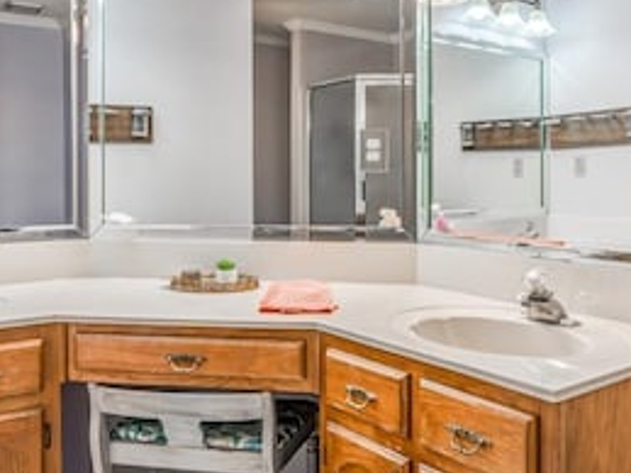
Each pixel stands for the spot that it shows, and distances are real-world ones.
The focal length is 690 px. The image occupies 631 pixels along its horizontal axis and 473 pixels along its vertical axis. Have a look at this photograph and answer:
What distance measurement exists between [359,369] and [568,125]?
821mm

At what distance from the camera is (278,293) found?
201 cm

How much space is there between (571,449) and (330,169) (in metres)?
1.29

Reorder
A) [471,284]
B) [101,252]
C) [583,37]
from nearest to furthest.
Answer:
1. [583,37]
2. [471,284]
3. [101,252]

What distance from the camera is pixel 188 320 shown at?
5.85 feet

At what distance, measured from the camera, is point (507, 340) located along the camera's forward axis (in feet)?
5.69

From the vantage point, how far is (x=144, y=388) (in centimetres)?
194

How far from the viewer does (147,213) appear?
2417 mm

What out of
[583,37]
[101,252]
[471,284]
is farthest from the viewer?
[101,252]

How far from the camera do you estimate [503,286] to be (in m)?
1.95

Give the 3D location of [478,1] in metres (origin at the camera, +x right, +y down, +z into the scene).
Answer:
(0.49, -0.70, 1.99)

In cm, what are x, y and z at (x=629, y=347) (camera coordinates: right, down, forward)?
(65, 23, 143)

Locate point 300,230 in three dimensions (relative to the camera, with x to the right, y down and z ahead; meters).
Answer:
(-0.04, -0.03, 2.33)

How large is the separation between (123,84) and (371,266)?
1059 millimetres

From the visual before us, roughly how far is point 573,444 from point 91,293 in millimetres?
1459

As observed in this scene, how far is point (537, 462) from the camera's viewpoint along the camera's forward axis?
4.04 ft

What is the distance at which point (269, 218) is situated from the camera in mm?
2347

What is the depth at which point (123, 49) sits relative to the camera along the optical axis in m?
2.38

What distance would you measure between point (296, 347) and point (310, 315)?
89 millimetres

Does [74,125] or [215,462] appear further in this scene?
[74,125]

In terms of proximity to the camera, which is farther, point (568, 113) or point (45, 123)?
point (45, 123)

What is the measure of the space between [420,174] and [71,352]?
45.2 inches

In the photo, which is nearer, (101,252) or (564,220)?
(564,220)
